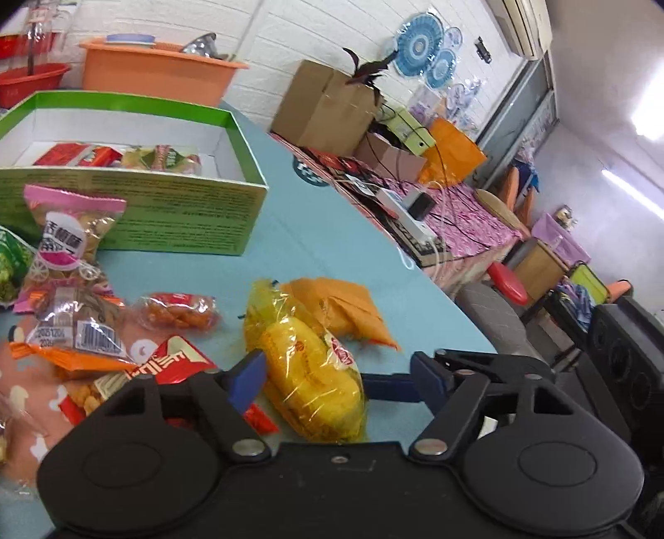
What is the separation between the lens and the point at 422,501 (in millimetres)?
44

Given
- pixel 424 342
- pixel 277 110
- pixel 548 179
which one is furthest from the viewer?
pixel 548 179

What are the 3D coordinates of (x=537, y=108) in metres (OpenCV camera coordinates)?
(1.798, -1.608, 2.066)

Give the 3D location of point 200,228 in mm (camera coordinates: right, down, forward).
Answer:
(-106, -43, 215)

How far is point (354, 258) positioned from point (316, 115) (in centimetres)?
60.5

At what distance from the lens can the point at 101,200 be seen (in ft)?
0.496

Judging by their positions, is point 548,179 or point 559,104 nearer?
point 559,104

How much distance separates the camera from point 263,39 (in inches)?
23.63

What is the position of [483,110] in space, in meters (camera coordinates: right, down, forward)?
(0.907, -1.104, 1.592)

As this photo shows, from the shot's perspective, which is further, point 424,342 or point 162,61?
point 162,61

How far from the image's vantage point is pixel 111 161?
23.0 cm

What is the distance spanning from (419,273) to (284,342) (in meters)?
0.280

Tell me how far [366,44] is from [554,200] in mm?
3118

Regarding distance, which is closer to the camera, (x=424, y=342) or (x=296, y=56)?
(x=424, y=342)

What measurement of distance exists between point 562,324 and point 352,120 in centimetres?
190.0

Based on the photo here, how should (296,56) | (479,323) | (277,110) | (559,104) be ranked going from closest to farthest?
(296,56), (277,110), (479,323), (559,104)

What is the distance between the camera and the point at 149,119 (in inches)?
11.09

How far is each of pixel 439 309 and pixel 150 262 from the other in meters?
0.301

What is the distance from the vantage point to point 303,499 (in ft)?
0.150

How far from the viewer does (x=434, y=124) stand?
120.8 cm

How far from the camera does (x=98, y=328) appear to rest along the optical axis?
10.9cm

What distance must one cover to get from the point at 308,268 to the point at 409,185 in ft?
3.032

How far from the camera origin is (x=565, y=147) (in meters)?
2.631
